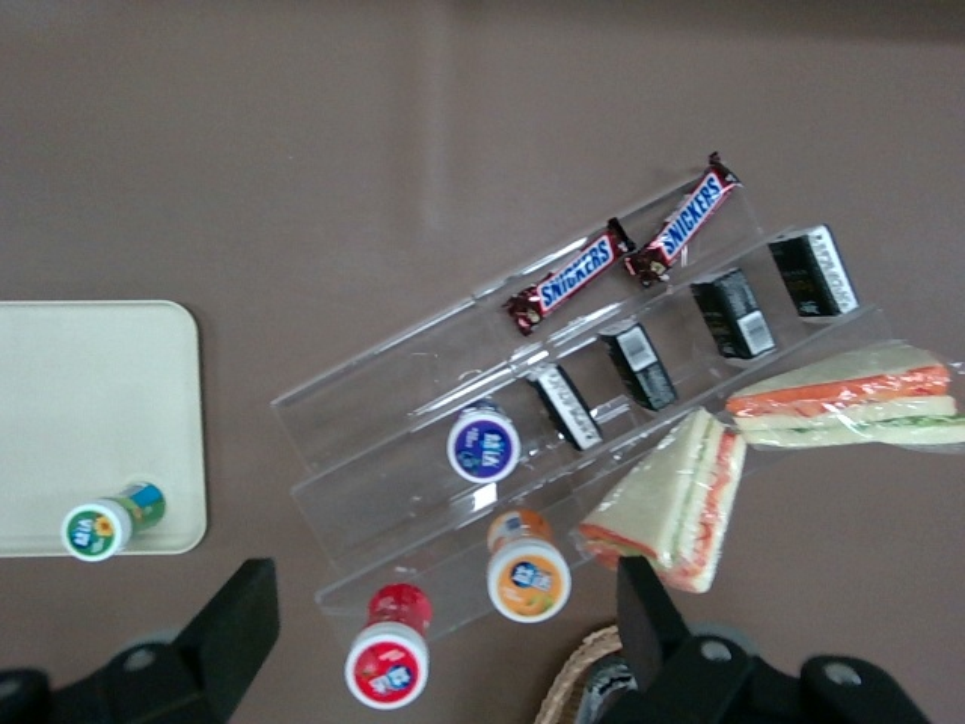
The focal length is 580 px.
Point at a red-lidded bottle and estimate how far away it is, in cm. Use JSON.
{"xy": [389, 662], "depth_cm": 39.1}
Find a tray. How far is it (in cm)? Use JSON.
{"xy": [91, 377], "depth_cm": 60.1}
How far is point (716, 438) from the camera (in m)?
0.453
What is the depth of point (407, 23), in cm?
58.4
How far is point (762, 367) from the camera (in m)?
0.481
